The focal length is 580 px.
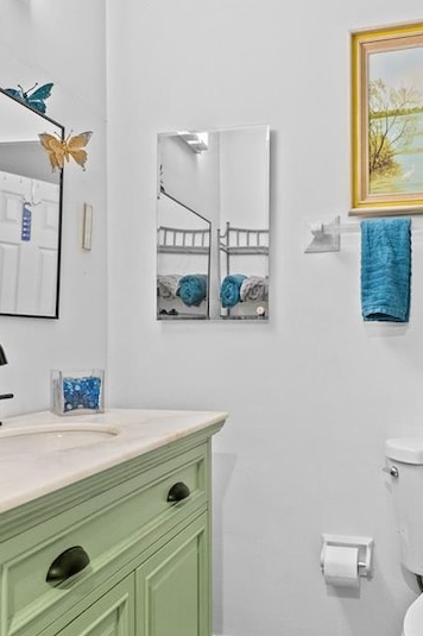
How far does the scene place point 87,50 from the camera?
83.0 inches

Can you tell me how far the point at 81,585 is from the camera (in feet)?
3.36

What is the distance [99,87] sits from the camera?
217 cm

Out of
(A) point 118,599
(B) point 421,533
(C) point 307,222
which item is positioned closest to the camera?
(A) point 118,599

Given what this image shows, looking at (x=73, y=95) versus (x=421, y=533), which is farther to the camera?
(x=73, y=95)

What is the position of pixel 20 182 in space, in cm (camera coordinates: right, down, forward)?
(-54, -38, 174)

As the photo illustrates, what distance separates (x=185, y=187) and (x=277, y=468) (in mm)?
1014

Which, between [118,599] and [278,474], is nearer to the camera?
[118,599]

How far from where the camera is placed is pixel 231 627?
1.96m

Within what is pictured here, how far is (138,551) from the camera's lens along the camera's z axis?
4.01ft

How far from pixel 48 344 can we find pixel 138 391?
40 centimetres

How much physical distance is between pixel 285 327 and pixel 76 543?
43.1 inches

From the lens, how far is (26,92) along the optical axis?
5.87ft

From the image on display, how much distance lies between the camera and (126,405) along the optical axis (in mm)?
2145

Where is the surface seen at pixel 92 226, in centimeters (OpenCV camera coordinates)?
(-41, -31, 209)

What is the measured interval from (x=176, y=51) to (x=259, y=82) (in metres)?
0.34

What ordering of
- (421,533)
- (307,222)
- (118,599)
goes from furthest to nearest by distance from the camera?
1. (307,222)
2. (421,533)
3. (118,599)

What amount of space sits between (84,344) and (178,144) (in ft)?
2.49

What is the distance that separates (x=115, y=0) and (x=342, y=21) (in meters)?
0.84

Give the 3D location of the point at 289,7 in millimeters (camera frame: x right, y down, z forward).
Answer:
(263, -1021, 1981)

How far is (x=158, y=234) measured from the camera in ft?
6.87

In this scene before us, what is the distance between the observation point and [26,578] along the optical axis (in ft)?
2.94

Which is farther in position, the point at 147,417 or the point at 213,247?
the point at 213,247
